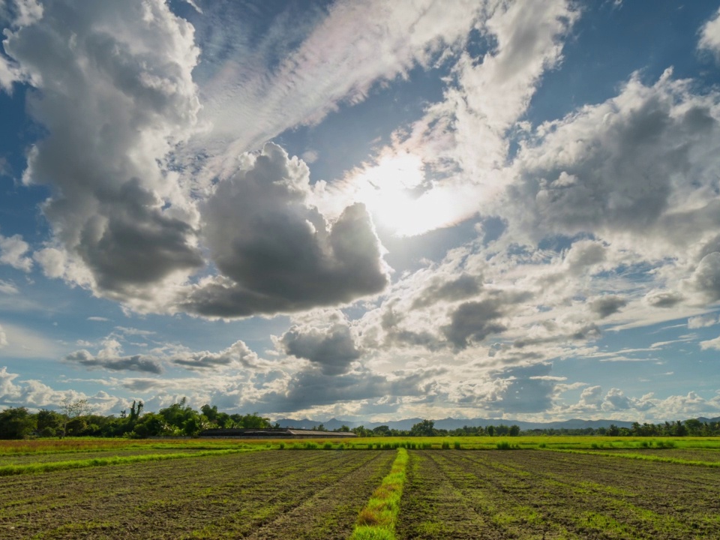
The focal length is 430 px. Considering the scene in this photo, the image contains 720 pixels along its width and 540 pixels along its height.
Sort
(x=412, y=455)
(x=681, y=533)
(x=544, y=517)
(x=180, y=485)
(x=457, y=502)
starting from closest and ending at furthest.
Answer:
(x=681, y=533) → (x=544, y=517) → (x=457, y=502) → (x=180, y=485) → (x=412, y=455)

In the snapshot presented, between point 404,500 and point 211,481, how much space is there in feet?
47.4

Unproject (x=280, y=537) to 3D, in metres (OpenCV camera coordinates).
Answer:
(-2.43, 8.33, 13.26)

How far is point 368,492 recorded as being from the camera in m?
22.9

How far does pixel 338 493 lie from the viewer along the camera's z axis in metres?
23.0

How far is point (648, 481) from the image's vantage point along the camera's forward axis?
90.8 feet

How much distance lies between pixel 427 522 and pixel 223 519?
7531 mm

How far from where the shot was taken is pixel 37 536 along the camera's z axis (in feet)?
44.0

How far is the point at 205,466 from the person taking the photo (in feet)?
136

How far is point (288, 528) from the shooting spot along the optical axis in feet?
47.4

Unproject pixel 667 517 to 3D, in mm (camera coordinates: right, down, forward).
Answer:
(11994, 9661, 15947)

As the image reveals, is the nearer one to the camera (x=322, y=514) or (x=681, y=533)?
(x=681, y=533)

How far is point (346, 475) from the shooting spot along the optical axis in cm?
3233

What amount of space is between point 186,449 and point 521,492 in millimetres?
67894

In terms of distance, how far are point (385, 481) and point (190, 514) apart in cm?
1265

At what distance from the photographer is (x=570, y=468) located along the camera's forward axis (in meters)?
37.5

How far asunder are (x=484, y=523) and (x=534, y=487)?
12.0m

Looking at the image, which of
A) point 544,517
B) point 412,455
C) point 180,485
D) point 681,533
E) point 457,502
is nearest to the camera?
point 681,533

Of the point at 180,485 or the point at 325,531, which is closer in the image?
the point at 325,531

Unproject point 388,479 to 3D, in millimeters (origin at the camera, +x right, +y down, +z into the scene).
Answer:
(1926, 13477, 27011)

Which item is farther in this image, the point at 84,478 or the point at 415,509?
the point at 84,478

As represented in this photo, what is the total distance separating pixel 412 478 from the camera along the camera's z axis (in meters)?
30.1

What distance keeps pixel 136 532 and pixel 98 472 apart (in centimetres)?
2504
